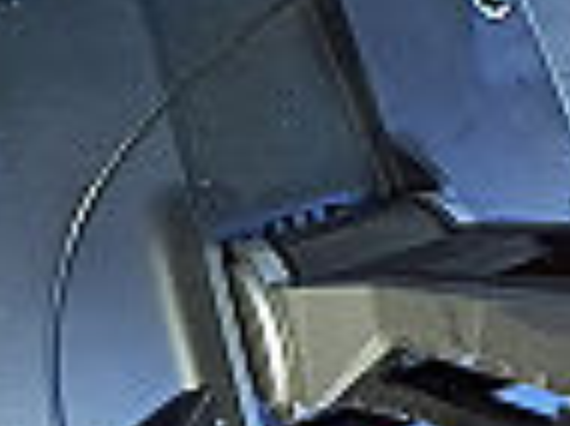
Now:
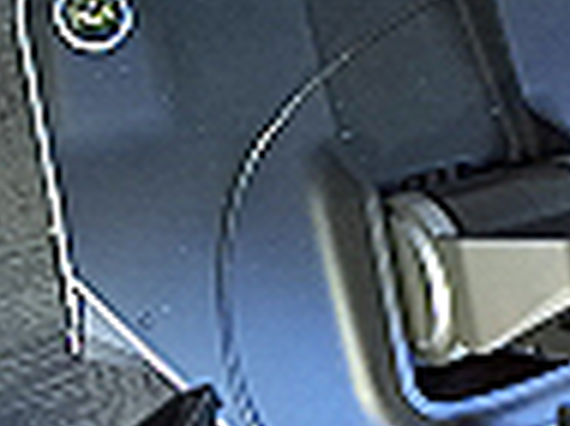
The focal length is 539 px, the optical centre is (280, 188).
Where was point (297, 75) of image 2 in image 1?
[141, 120]
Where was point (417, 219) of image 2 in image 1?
[253, 267]
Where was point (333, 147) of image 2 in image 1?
[178, 194]
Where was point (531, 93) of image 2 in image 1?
[393, 128]
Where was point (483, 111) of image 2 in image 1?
[351, 148]
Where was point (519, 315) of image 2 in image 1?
[340, 368]
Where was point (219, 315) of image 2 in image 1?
[46, 382]
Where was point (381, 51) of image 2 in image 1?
[240, 92]
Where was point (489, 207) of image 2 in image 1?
[331, 250]
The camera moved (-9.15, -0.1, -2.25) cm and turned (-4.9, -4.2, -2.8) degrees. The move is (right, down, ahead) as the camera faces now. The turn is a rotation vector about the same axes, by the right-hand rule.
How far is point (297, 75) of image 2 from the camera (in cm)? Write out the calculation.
Same point in image 1: (141, 120)
Lens distortion: small
Corrected for the turn = (141, 120) rotated by (4.9, 4.2, 2.8) degrees = (185, 68)
Disparity in x = 185 - 297 = -112 px
Pixels from centre = 185 - 280 = -95 px
Depth = (focal length × move right - pixels from centre × move ahead) / disparity = (539 × (-9.15) - (-95) × (-2.25)) / (-112) = (-4931.85 - 213.75) / (-112) = -5145.6 / (-112) = 45.9 cm
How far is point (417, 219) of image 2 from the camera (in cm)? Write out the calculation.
Same point in image 1: (253, 267)
Lens distortion: small
Corrected for the turn = (253, 267) rotated by (4.9, 4.2, 2.8) degrees = (290, 220)
Disparity in x = 290 - 417 = -127 px
Pixels from centre = 290 - 280 = 10 px
Depth = (focal length × move right - pixels from centre × move ahead) / disparity = (539 × (-9.15) - 10 × (-2.25)) / (-127) = (-4931.85 - (-22.5)) / (-127) = -4909.35 / (-127) = 38.7 cm
